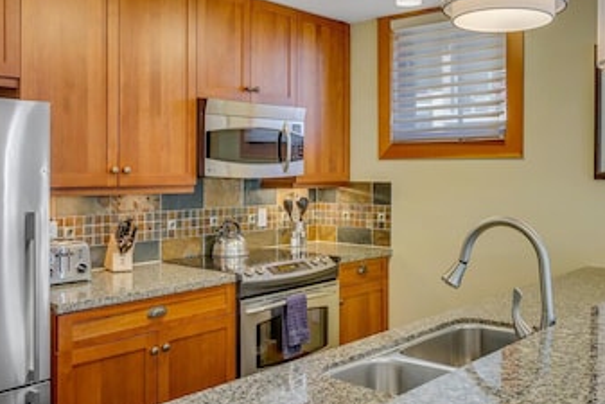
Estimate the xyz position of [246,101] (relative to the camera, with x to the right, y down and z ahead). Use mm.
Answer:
(-295, -542, 3475)

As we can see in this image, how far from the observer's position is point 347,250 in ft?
13.0

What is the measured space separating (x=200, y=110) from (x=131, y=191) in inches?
21.0

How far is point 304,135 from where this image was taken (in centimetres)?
376

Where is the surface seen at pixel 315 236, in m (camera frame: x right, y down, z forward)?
(0.09, 0.23, 4.35)

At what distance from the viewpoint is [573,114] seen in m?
3.13

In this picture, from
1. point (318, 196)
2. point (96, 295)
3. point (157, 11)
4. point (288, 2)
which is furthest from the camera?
point (318, 196)

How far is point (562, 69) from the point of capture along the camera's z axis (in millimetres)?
3153

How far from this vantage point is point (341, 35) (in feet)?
13.3

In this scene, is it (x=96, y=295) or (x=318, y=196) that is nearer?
(x=96, y=295)

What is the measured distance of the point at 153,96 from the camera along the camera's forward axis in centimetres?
305

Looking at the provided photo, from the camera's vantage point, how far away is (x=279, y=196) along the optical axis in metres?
4.15

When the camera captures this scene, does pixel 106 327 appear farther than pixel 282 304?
No

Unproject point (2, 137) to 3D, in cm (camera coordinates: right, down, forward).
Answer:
(-101, -22, 223)

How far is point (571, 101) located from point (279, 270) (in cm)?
167

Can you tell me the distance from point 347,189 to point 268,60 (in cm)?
104

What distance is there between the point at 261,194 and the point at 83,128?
4.66 ft

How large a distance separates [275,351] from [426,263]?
114 centimetres

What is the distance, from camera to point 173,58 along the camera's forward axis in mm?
3121

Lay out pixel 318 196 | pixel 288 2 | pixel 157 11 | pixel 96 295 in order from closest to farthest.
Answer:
pixel 96 295, pixel 157 11, pixel 288 2, pixel 318 196

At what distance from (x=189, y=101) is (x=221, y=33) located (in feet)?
1.39

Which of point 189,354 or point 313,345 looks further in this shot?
point 313,345

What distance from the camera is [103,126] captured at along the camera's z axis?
9.38 ft
